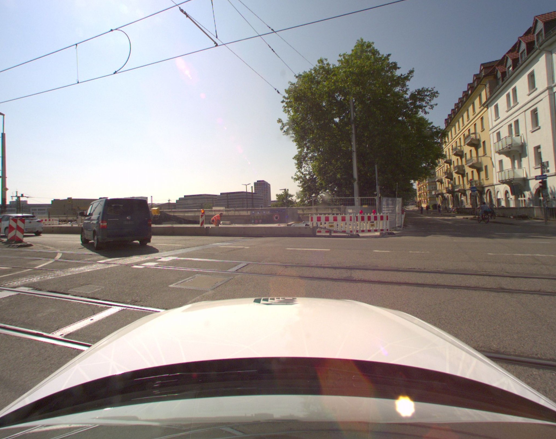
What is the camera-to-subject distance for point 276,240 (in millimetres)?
11551

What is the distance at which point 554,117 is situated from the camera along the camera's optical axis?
21325 millimetres

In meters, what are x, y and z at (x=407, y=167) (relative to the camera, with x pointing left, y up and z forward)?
(-10.14, 4.09, 20.70)

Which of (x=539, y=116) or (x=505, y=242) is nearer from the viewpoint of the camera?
(x=505, y=242)

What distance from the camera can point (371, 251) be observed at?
825 centimetres

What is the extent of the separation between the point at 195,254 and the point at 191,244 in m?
3.08

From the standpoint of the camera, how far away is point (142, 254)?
8570 millimetres

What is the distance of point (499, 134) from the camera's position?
32.3 m

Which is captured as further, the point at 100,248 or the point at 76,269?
the point at 100,248

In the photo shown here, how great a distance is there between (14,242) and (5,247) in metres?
1.26

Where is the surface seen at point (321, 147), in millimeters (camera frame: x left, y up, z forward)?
(-3900, 6548, 23566)

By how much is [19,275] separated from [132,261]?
2300 mm

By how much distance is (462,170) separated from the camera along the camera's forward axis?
47879 millimetres

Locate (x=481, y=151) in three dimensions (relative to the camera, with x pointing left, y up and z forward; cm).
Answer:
(-2990, 996, 3889)

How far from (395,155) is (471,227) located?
22.7 feet

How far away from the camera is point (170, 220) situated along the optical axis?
88.1 feet

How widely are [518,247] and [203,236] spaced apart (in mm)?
12834

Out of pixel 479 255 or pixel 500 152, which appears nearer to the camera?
pixel 479 255

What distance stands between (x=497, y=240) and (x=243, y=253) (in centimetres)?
977

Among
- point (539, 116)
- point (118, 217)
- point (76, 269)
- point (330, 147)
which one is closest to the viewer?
point (76, 269)

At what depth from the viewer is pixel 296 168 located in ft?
98.5

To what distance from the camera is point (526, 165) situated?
2645 cm

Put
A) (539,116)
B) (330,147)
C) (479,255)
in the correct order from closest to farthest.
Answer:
1. (479,255)
2. (330,147)
3. (539,116)
